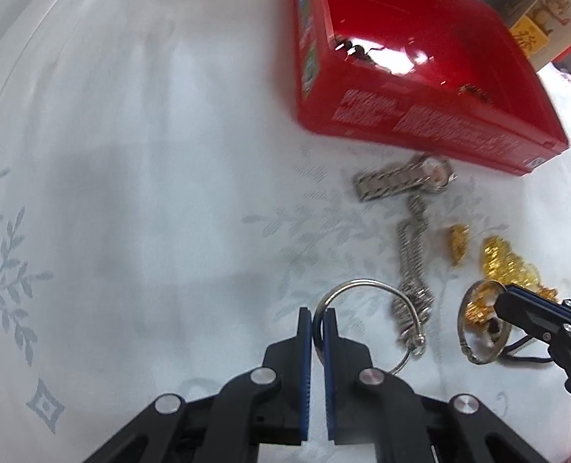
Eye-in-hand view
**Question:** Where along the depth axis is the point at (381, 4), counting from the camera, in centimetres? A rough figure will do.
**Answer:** About 28 centimeters.

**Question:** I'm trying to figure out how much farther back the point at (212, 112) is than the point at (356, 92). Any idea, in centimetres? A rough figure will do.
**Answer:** About 3 centimeters.

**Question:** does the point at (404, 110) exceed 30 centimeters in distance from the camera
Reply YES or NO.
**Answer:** NO.

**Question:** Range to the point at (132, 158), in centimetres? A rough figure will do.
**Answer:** About 17 centimeters.

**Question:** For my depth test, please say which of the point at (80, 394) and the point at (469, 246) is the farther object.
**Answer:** The point at (469, 246).

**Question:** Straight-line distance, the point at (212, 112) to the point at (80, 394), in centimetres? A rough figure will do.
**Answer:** About 19 centimeters.

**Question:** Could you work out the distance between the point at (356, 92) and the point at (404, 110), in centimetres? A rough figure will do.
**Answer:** About 4 centimeters.

